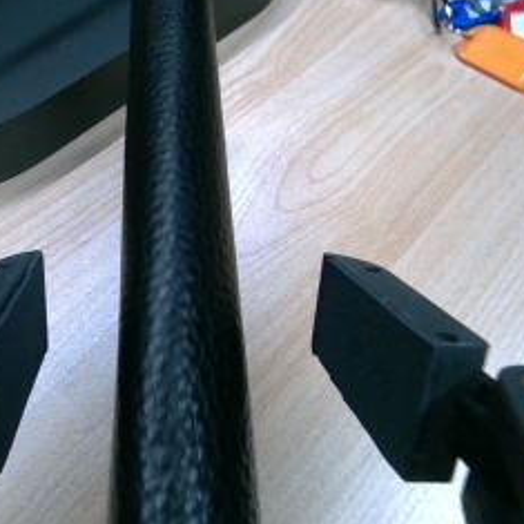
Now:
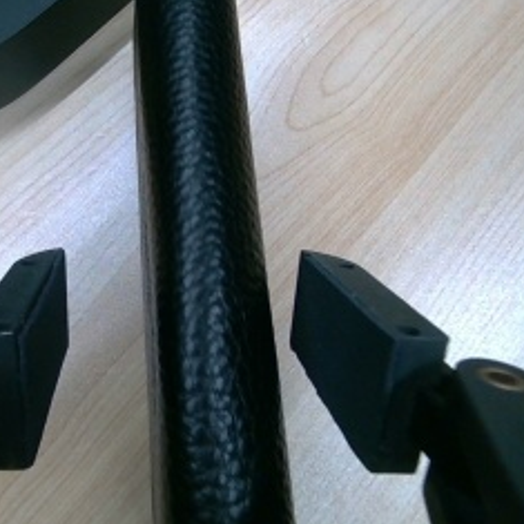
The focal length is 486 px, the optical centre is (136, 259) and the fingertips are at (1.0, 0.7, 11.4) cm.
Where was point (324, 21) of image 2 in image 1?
[311, 120]
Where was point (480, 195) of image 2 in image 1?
[469, 278]
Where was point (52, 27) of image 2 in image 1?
[59, 111]
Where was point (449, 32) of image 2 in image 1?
[426, 134]
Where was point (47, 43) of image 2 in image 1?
[55, 124]
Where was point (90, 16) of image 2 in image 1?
[95, 106]
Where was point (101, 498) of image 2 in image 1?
out of view
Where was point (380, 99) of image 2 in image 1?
[365, 187]
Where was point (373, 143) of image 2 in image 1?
[360, 226]
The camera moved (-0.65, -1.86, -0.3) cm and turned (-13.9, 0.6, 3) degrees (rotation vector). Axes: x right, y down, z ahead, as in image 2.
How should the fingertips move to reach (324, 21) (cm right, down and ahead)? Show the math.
Same point in image 1: (311, 120)
Lens distortion: small
Corrected for the turn = (311, 120) rotated by (13.9, -0.6, -3) degrees = (313, -29)
Parallax in y = -29 - 21 = -50 px
Pixels from centre = -29 - 259 = -288 px
Depth = (focal length * move down - pixels from centre * move ahead) / parallax = (486 * (-1.86) - (-288) * (-0.3)) / (-50) = (-903.96 - 86.4) / (-50) = -990.36 / (-50) = 19.8 cm
Right of the camera = (x - centre x) * depth / focal length = (324 - 136) * 19.8 / 486 = 7.7 cm
Down from the camera = (y - centre y) * depth / focal length = (21 - 259) * 19.8 / 486 = -9.7 cm
Offset = (right, down, depth) - fingertips = (7.7, -9.7, 19.8) - (1.0, 0.7, 11.4) = (6.7, -10.4, 8.4) cm
Between the fingers? no
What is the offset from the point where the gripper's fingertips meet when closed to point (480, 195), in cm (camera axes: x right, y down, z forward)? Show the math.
Same point in image 1: (469, 278)
Lens distortion: small
Corrected for the turn = (469, 278) rotated by (13.9, -0.6, -3) degrees = (467, 141)
Parallax in y = 141 - 195 = -54 px
Pixels from centre = 141 - 259 = -118 px
Depth = (focal length * move down - pixels from centre * move ahead) / parallax = (486 * (-1.86) - (-118) * (-0.3)) / (-54) = (-903.96 - 35.4) / (-54) = -939.36 / (-54) = 17.4 cm
Right of the camera ≈ 12.5 cm
Down from the camera ≈ -2.3 cm
Offset = (right, down, depth) - fingertips = (12.5, -2.3, 17.4) - (1.0, 0.7, 11.4) = (11.5, -3.0, 6.0) cm
Between the fingers? no
